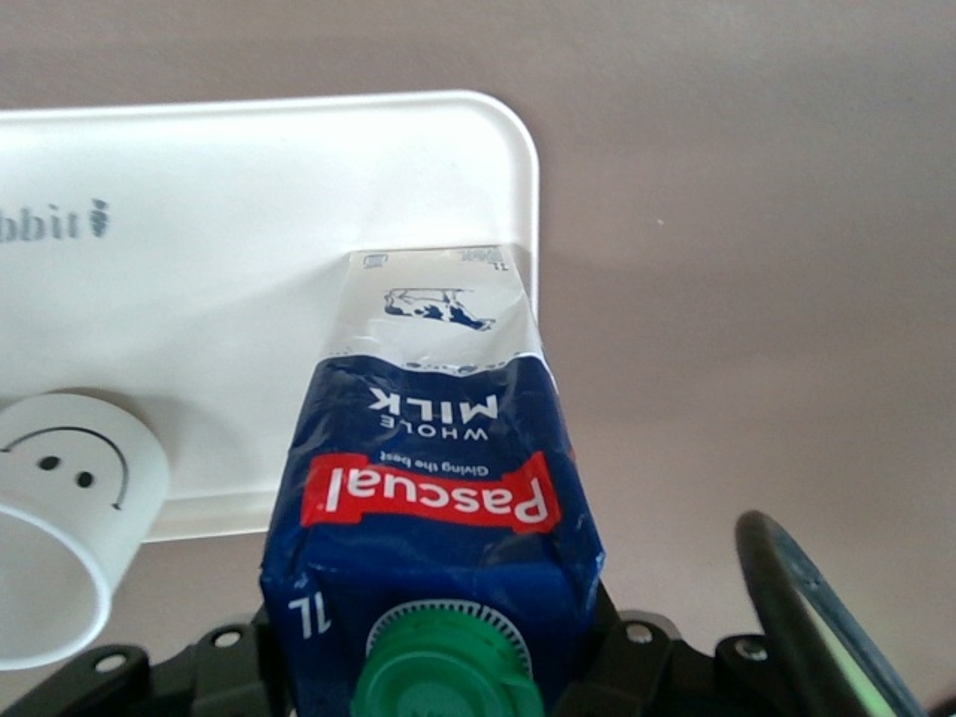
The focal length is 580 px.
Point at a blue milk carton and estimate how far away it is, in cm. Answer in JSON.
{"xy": [433, 560], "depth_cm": 11.9}
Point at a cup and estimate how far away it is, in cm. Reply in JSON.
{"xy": [84, 471], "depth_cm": 24.8}
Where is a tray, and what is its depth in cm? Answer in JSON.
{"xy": [177, 238], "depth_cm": 26.0}
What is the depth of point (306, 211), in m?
0.261
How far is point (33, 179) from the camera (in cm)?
24.3
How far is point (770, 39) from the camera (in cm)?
25.4
